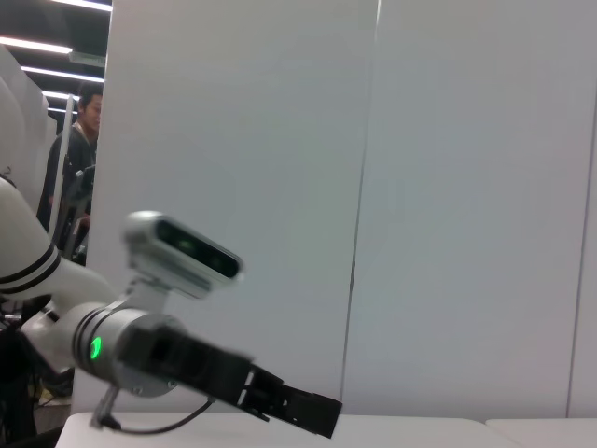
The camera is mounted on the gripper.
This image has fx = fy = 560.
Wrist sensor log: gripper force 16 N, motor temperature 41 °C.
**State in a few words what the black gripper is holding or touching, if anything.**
Nothing

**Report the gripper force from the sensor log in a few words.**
16 N

**camera to the point at (33, 51) distance pls
Roughly is fine. Tell me briefly.**
Depth: 373 centimeters.

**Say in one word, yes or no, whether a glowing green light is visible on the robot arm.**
Yes

**Tell me the distance between the point at (33, 51) and the white wall panel at (465, 186). Roughly is fine. Answer in a sentence.**
My estimate is 361 centimeters.

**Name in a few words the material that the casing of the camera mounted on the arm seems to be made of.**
Silver metal, apparently

